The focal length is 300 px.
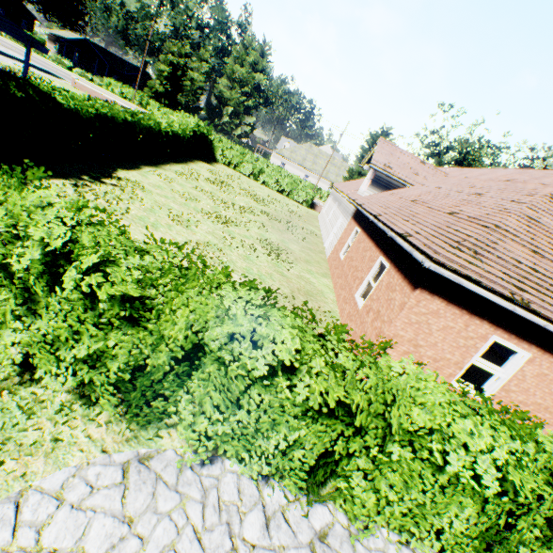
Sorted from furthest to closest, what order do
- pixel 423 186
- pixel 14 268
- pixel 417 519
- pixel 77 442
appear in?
pixel 423 186, pixel 417 519, pixel 77 442, pixel 14 268

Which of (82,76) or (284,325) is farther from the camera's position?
(82,76)

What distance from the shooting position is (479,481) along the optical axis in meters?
3.74

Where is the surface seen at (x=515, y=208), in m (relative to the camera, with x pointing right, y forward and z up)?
(6.38, 8.08, 1.83)

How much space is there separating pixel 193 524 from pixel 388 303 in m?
6.06

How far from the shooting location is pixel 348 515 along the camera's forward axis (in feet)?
13.7

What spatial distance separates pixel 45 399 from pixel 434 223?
9280mm

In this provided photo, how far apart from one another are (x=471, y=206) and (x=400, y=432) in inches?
334

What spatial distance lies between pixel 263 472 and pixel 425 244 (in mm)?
5819

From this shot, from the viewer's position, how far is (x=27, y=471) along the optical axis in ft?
10.3

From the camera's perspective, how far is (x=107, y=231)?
3.67m

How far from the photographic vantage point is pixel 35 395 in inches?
150

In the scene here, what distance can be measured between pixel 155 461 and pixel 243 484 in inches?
47.0

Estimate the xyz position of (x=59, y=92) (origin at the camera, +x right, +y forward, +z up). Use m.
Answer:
(-8.47, 11.60, 7.19)

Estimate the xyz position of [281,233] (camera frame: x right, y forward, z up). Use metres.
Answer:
(0.29, 17.49, 2.51)

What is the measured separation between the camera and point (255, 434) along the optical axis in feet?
12.3

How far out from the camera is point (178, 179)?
17527mm

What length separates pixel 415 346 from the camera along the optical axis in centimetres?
718

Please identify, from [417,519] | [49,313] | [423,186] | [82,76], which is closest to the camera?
[49,313]

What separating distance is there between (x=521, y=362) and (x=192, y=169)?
2146 cm

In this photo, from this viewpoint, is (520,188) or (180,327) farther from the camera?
(520,188)

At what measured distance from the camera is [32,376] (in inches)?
157

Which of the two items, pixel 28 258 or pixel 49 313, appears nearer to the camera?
pixel 28 258
